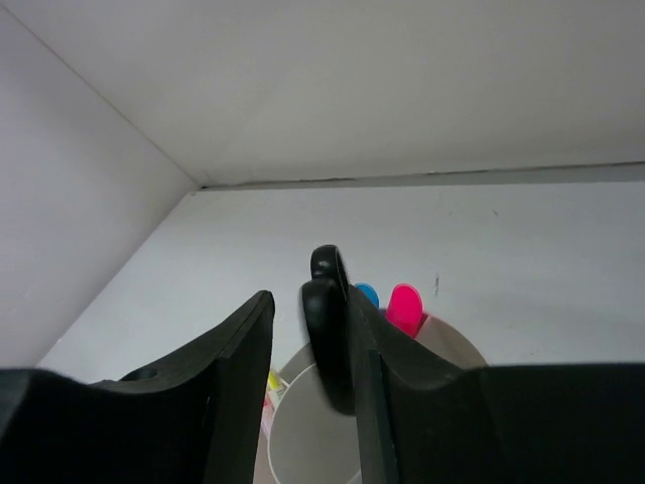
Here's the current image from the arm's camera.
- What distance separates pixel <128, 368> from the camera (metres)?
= 0.588
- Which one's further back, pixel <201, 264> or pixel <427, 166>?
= pixel <201, 264>
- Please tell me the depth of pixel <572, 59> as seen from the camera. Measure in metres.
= 0.279
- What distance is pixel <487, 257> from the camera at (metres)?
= 0.326
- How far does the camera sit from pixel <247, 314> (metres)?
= 0.113
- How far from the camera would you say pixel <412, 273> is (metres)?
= 0.366
